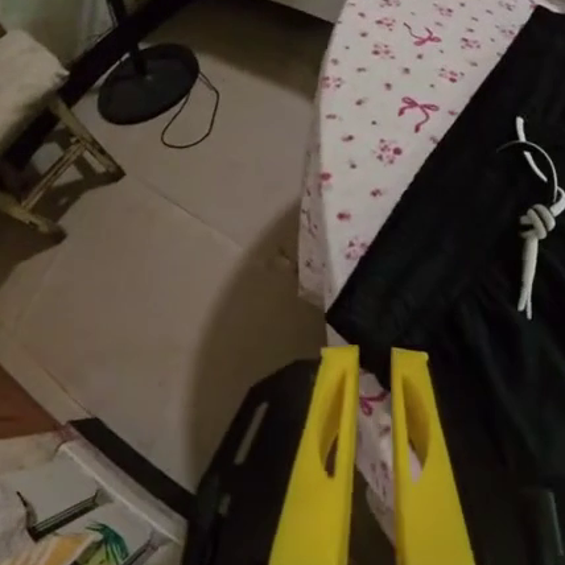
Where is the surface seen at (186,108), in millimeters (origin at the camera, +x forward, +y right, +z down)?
(1412, -396, -679)

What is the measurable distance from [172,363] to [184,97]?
3.358 feet

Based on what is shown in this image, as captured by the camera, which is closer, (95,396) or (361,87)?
(361,87)

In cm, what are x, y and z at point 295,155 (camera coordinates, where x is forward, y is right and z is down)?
(129.4, 3.0, -44.6)

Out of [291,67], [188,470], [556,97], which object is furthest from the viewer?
[291,67]

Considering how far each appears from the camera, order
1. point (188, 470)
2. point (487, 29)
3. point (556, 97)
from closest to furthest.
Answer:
point (556, 97) < point (487, 29) < point (188, 470)

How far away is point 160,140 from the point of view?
1384 mm

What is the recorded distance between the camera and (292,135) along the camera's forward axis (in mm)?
1318

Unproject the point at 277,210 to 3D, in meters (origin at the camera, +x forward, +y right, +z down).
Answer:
(1.243, -0.020, -0.237)

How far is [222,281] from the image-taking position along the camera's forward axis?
3.928ft

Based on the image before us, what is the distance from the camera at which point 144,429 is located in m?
1.10

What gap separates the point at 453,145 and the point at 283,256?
97.2cm

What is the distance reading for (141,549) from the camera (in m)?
0.58

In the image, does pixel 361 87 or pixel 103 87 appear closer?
pixel 361 87

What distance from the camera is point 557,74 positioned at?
237 millimetres

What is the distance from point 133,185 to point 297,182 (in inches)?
23.63

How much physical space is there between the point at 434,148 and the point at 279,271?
0.95 meters

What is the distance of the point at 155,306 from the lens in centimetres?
120.3

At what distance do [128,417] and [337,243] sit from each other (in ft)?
3.69

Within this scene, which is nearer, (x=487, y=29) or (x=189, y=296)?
(x=487, y=29)

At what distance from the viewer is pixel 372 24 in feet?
0.97

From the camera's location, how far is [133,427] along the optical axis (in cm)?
111.1

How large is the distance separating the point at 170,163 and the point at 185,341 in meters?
0.65
